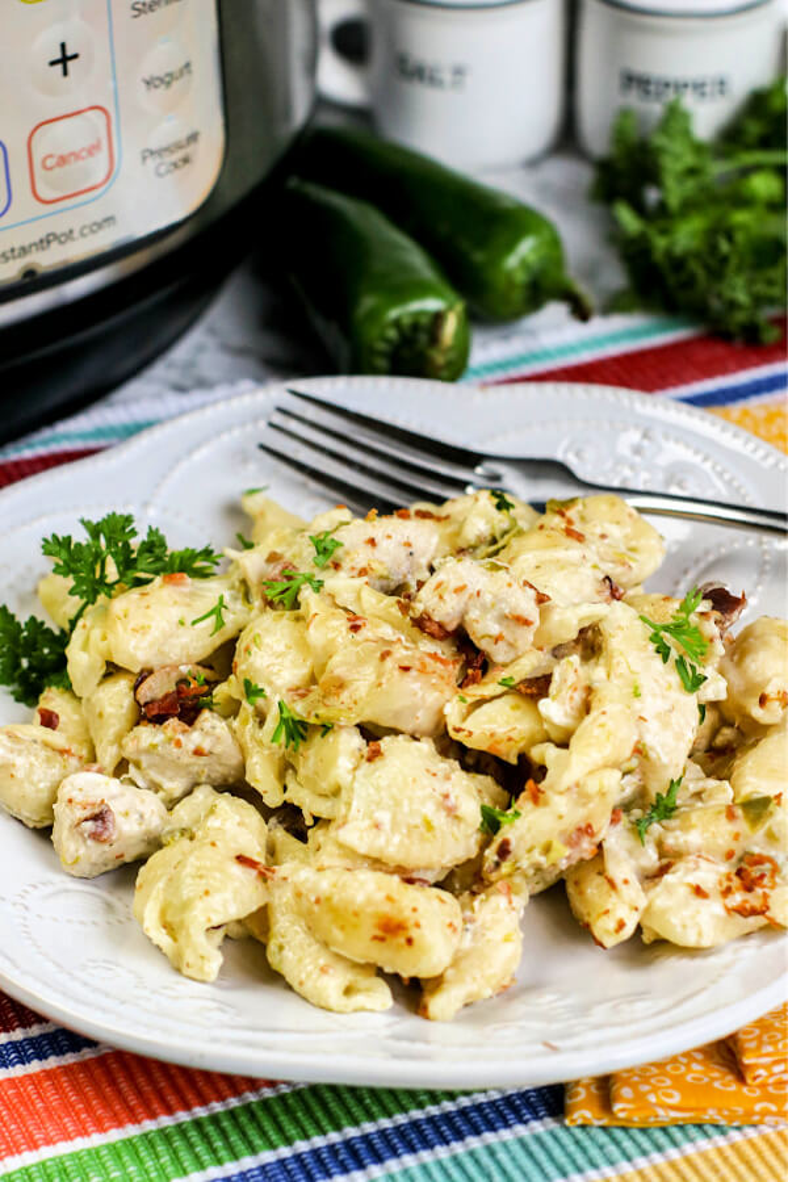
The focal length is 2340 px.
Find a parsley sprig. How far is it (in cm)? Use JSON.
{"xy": [120, 558], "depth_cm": 48.8}
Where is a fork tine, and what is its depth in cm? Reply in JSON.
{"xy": [406, 440], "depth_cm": 53.8}
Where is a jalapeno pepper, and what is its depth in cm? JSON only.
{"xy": [451, 222], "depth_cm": 65.3}
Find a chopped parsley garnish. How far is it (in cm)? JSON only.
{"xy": [683, 640], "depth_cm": 45.0}
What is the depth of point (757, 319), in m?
0.633
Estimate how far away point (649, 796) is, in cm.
44.4
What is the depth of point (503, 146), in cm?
71.4
